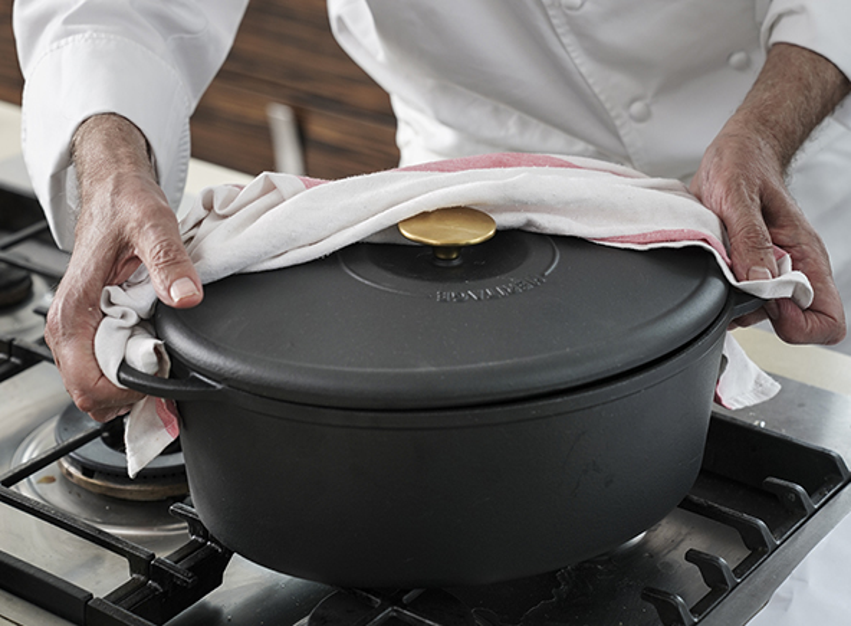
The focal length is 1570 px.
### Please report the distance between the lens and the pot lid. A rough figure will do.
872 mm.

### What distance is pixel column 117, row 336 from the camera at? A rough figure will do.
917 mm.

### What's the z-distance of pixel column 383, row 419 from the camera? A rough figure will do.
835 mm.

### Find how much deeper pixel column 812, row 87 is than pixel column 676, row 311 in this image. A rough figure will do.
338 mm.

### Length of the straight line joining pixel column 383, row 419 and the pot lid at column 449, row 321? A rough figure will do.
73 mm.

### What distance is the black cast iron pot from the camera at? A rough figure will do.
832 mm.

